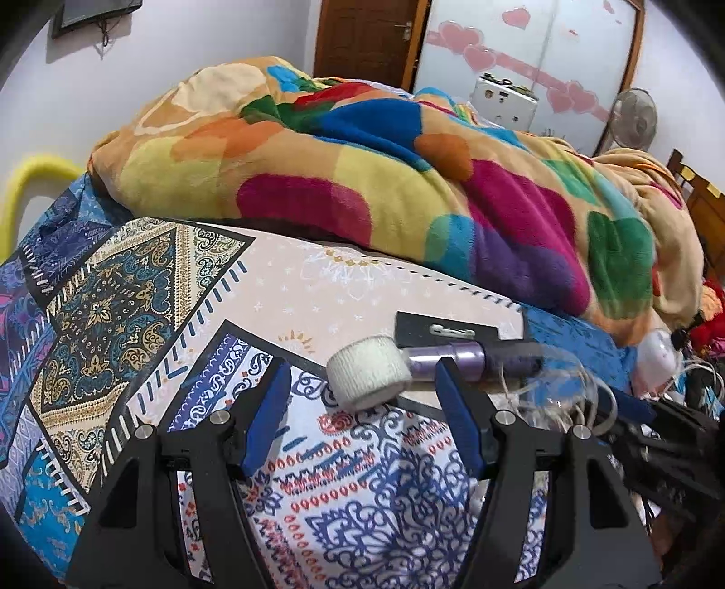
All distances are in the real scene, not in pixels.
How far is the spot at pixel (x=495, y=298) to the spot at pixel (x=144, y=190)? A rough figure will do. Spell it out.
Forty centimetres
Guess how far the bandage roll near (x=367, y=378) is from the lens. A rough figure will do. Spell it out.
Twelve centimetres
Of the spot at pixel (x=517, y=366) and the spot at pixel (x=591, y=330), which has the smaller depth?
The spot at pixel (x=517, y=366)
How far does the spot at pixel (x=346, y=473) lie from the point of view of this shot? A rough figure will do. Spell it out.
Twelve centimetres
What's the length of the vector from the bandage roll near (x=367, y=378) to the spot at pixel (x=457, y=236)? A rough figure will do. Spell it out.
Eighteen centimetres
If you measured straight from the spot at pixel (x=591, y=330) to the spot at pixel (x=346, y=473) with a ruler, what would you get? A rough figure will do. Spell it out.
Twenty-five centimetres
